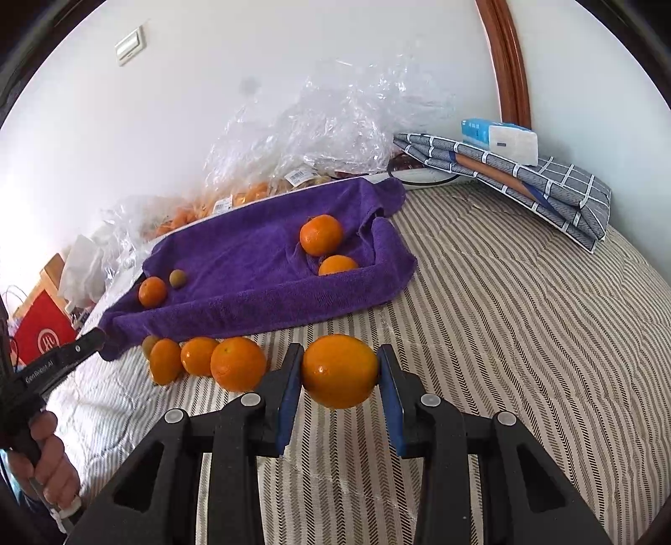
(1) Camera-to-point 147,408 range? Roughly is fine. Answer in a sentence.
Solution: It's roughly 6 in from the lens.
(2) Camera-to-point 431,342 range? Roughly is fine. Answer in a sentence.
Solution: It's roughly 6 in from the lens.
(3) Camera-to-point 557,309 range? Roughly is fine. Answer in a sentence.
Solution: It's roughly 6 in from the lens.
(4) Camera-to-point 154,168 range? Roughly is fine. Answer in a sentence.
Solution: It's roughly 18 in from the lens.
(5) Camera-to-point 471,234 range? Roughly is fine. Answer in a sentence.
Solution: It's roughly 10 in from the lens.
